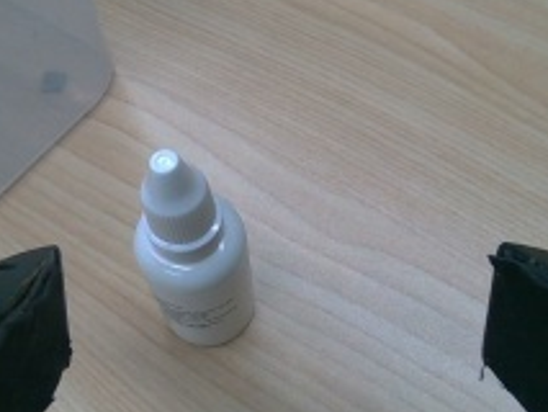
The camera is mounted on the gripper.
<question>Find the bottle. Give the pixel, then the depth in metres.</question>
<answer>(194, 258), 0.137 m</answer>
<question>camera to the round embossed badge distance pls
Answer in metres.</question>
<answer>Not found</answer>
